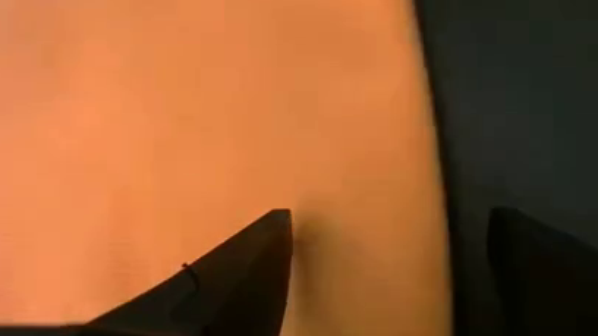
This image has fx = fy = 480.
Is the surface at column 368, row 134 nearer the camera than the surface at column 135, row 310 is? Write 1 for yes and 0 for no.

0

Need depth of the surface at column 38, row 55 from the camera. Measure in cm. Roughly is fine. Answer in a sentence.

The z-distance from the camera to the surface at column 38, row 55 is 17 centimetres.

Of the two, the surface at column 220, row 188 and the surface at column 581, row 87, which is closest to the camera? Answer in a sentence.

Comparing the surface at column 220, row 188 and the surface at column 581, row 87, the smaller distance from the camera belongs to the surface at column 581, row 87.

